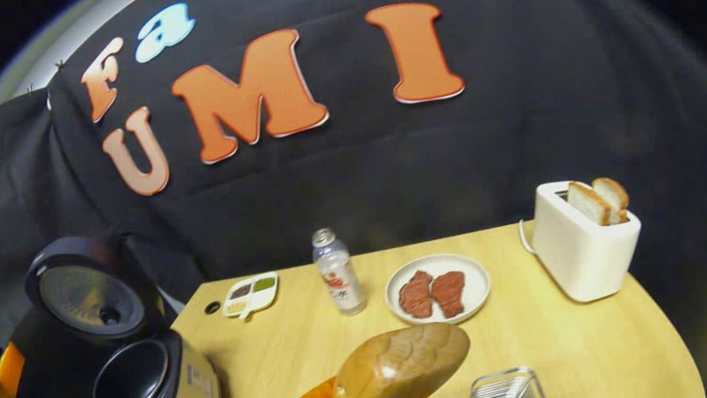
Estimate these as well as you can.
Prompt: Check: the spot at x=185, y=64 nearer than 1 m to camera? True or false?
Response: true

Prompt: Check: the spot at x=527, y=75 nearer than 1 m to camera? True or false?
Response: true

Prompt: Check: the spot at x=516, y=284 nearer than 1 m to camera? True or false?
Response: true

Prompt: Check: the spot at x=450, y=170 nearer than 2 m to camera? True or false?
Response: true

